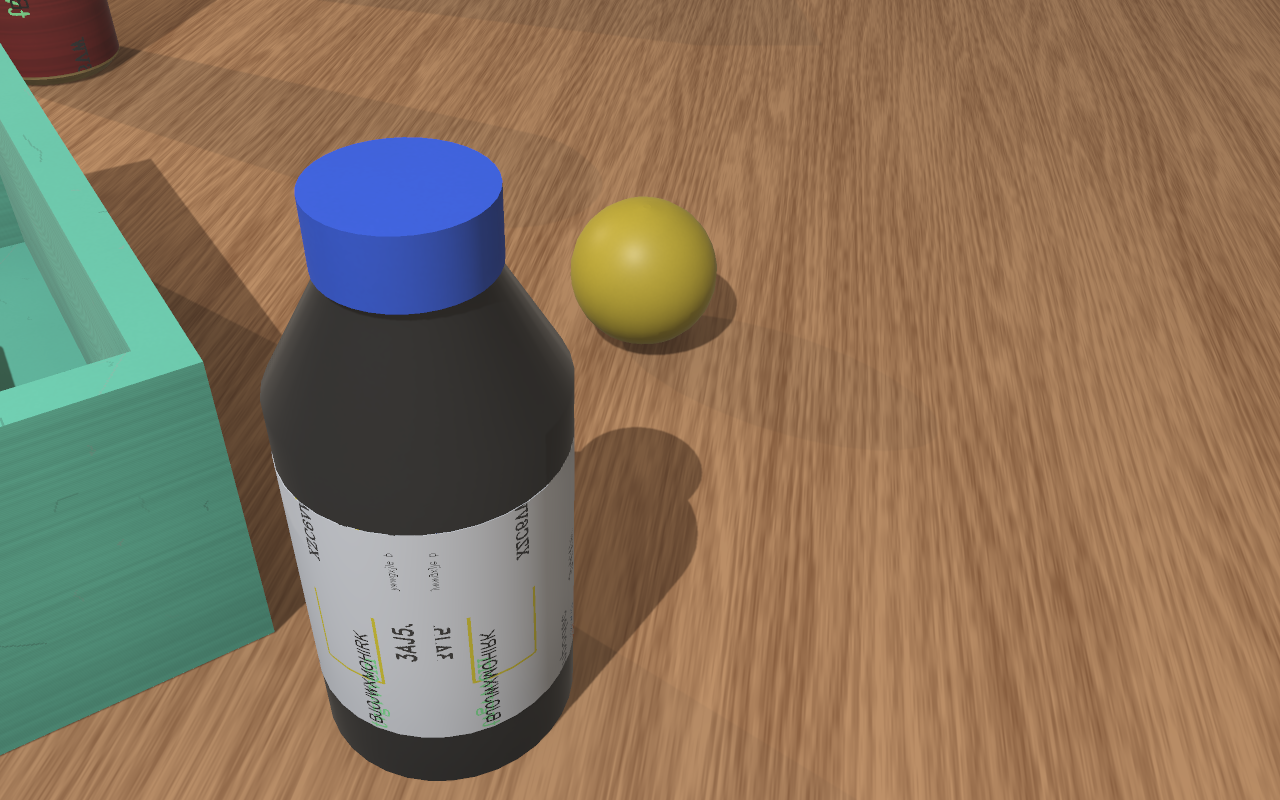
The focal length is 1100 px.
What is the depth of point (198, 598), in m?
0.22
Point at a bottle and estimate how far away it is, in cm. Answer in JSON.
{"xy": [426, 462], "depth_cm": 16.5}
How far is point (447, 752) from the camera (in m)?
0.21
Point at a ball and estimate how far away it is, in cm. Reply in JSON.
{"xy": [643, 270], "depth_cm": 30.1}
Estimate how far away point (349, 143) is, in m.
0.42
